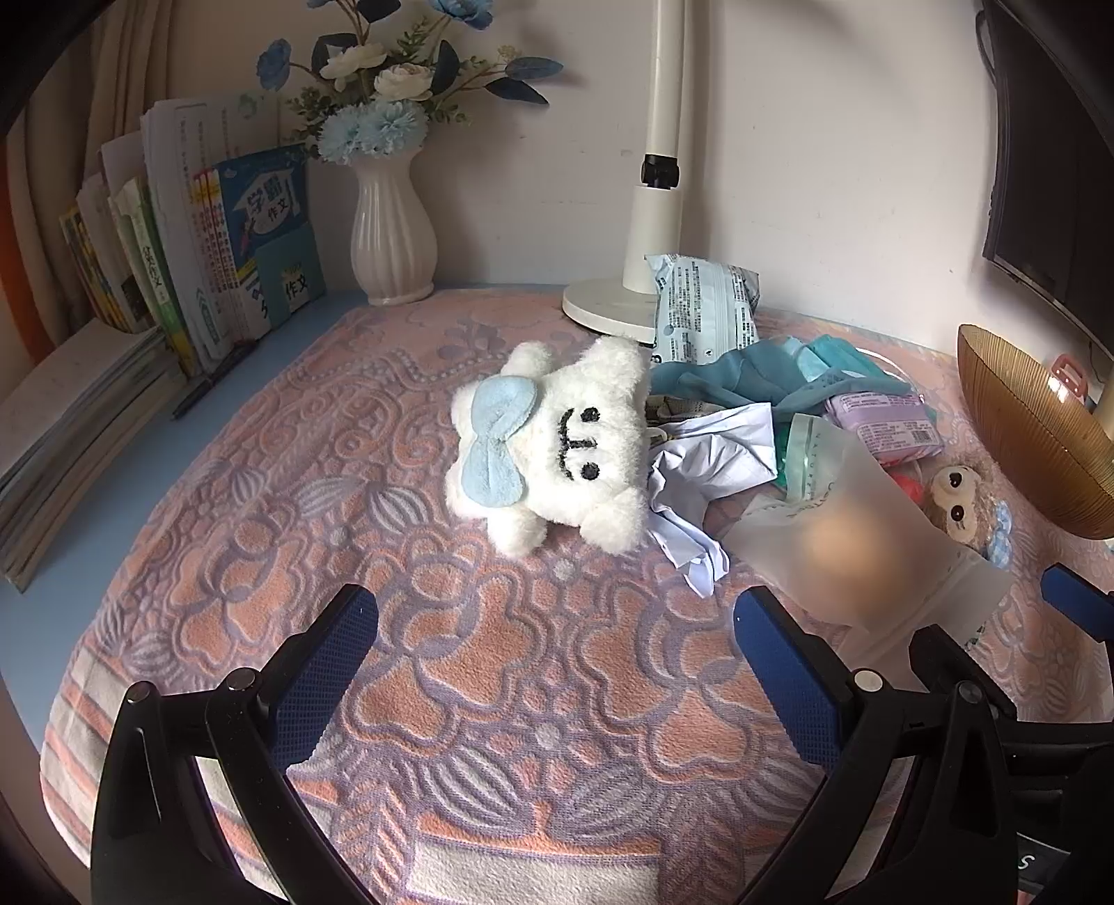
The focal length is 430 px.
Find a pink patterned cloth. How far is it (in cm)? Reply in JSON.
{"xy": [418, 627], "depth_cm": 14.2}
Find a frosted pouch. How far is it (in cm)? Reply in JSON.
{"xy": [850, 551], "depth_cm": 12.8}
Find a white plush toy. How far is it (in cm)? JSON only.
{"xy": [558, 446], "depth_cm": 14.4}
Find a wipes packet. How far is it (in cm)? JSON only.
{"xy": [704, 307], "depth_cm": 25.1}
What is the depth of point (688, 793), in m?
0.098
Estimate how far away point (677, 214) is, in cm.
31.2
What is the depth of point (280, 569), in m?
0.154
